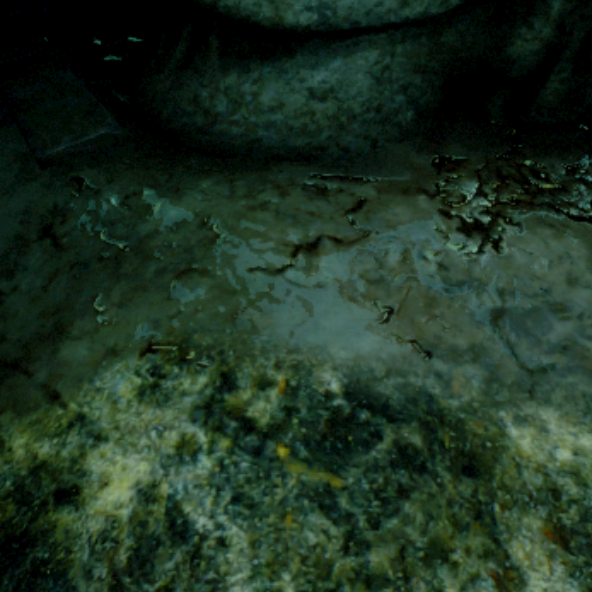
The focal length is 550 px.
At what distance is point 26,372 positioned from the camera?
2.62m

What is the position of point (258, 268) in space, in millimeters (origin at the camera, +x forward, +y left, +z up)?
(2775, 194, 154)

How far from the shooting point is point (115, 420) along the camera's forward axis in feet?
7.70

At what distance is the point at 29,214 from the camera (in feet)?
10.6

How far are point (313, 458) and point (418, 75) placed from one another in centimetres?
237

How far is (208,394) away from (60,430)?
0.64m

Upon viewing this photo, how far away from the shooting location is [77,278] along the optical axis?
2915 mm

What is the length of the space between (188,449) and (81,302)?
105cm

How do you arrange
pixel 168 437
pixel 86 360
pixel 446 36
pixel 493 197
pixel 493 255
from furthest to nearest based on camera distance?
pixel 446 36, pixel 493 197, pixel 493 255, pixel 86 360, pixel 168 437

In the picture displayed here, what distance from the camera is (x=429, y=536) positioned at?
2077 millimetres

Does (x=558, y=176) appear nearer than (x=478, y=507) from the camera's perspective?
No

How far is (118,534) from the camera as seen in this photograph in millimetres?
2067

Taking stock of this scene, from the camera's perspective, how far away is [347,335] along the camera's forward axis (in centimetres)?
256

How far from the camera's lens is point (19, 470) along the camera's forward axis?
2.28 m

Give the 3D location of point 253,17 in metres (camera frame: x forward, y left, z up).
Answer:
(2.92, 0.24, 1.58)

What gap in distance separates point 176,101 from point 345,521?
8.61 ft

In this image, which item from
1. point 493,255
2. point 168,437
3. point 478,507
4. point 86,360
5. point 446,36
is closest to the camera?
point 478,507

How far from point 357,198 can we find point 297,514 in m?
1.73

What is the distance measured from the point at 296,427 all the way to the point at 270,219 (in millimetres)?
1179

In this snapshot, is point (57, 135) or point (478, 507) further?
point (57, 135)

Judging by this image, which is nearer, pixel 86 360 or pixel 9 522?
pixel 9 522

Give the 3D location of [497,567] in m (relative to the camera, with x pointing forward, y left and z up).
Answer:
(2.03, -0.69, -0.92)

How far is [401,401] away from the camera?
93.5 inches
